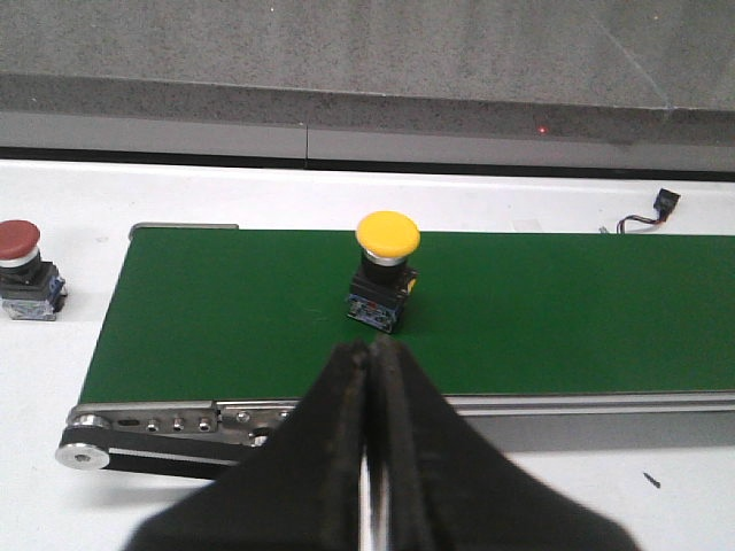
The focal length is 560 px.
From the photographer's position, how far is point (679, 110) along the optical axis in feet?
1.931

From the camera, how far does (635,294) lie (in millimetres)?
420

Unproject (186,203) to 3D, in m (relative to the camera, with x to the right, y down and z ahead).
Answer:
(-0.178, -0.045, 0.553)

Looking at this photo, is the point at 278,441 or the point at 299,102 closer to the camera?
the point at 278,441

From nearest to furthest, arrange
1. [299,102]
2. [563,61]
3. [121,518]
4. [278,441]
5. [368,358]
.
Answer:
1. [278,441]
2. [368,358]
3. [121,518]
4. [299,102]
5. [563,61]

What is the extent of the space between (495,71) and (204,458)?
484mm

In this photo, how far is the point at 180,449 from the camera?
1.037ft

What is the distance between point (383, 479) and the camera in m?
0.093

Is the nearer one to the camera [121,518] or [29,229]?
[121,518]

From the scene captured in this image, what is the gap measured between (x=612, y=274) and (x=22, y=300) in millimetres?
446

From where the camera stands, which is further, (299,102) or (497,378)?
(299,102)

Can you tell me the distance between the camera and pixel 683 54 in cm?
69.3

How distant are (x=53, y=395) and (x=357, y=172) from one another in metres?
0.356

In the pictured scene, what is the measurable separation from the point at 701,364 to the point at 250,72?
457 mm

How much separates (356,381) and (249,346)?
271 mm

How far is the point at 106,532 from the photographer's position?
1.101ft

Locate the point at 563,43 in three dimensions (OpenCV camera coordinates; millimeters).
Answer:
(235, -250, 685)

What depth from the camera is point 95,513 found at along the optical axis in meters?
0.342

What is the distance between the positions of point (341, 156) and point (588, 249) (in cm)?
28.3

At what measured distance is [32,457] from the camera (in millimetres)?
363

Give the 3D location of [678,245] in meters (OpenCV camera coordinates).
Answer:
(0.253, -0.004, 0.464)

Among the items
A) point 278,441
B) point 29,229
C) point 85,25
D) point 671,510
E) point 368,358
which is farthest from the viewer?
point 85,25

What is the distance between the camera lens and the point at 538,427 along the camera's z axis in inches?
16.26
